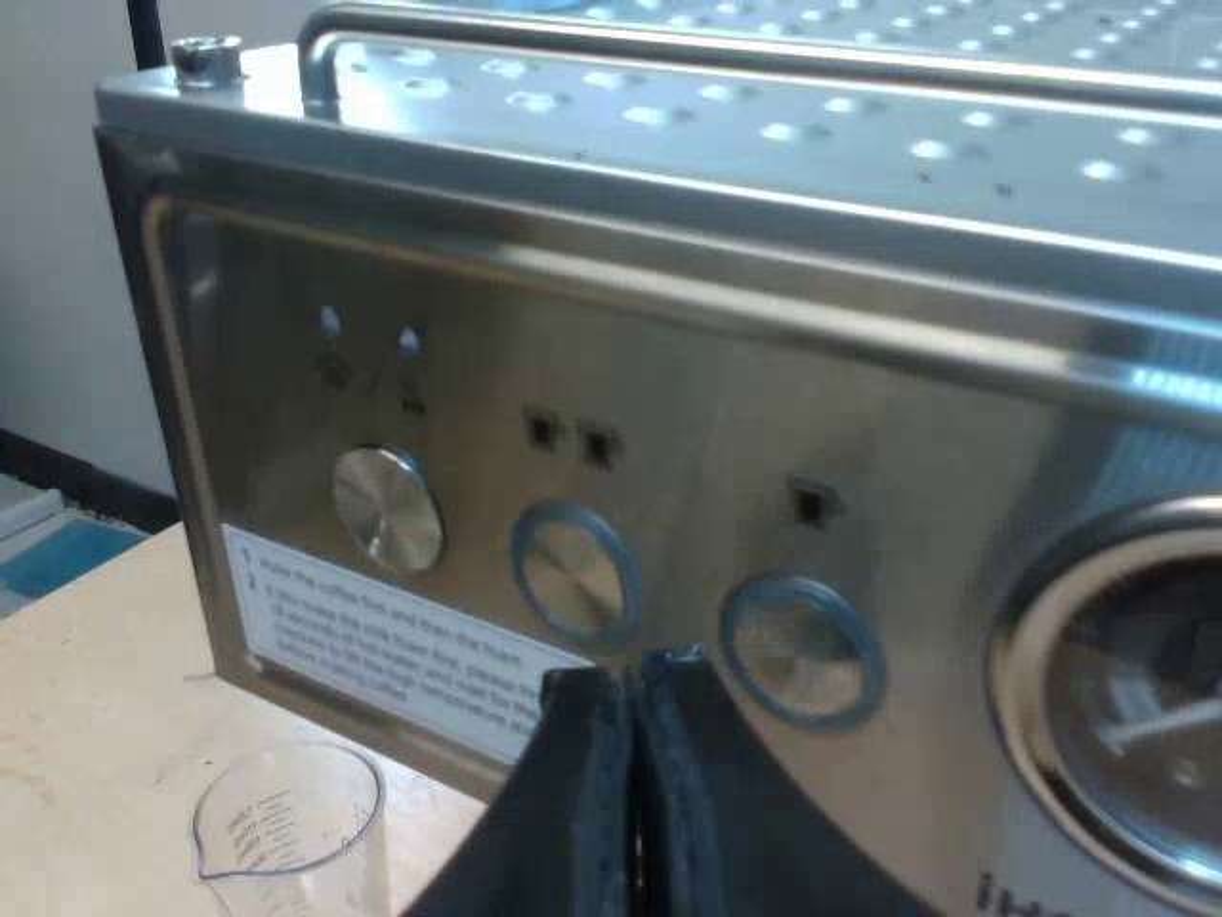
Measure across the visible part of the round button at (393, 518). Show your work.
Real span ≈ 1.9 cm
Edges: (351, 450), (425, 568)
Span in the image = √((425 − 351)² + (568 − 450)²) = 139 px
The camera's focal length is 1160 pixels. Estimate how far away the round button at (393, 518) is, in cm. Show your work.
Depth = focal length × real span ÷ span in the image = 1160 × 1.9 ÷ 139 = 15.9 cm
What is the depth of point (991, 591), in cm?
11.8
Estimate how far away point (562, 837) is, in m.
0.081
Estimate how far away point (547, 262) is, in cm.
12.8
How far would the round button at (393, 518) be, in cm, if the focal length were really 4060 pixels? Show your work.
Depth = focal length × real span ÷ span in the image = 4060 × 1.9 ÷ 139 = 55.5 cm
